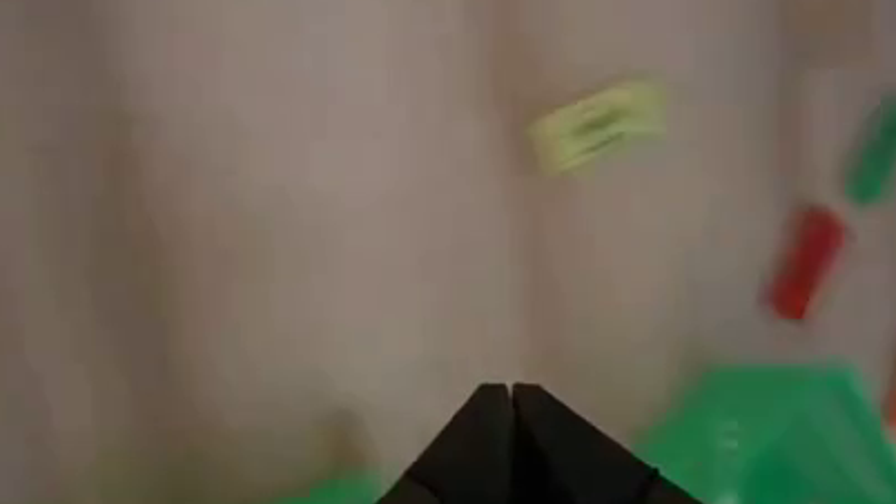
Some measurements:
Which half of a mirrored copy of this photo contains the yellow eraser, right or left? left
Should someone behind the camera, looking the same way, grab the yellow eraser with their left or right hand if they want to reach across their body? left
